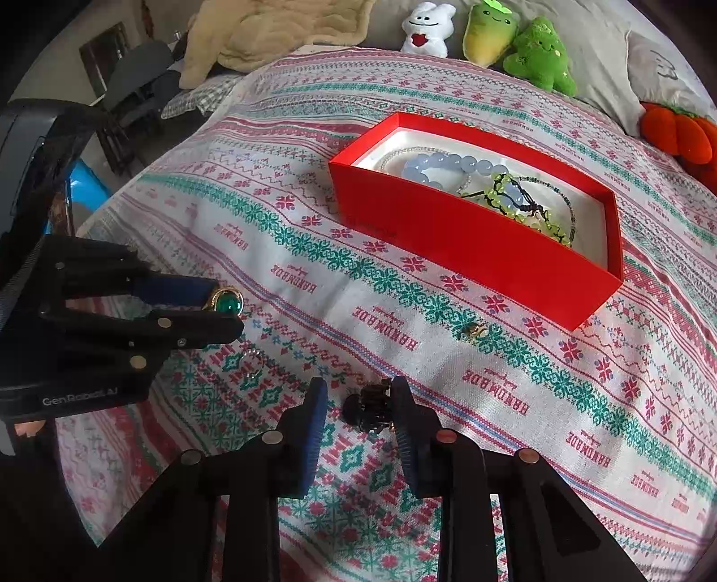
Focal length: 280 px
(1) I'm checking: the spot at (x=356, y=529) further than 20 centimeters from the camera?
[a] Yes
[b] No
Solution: [b]
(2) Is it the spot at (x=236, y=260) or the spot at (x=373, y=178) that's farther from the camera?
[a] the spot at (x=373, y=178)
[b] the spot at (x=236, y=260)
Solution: [b]
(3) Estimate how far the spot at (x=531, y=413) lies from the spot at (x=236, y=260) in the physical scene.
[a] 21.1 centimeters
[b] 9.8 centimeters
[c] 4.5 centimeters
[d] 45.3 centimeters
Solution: [a]
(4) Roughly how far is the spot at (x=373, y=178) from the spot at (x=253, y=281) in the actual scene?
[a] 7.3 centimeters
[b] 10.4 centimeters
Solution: [b]
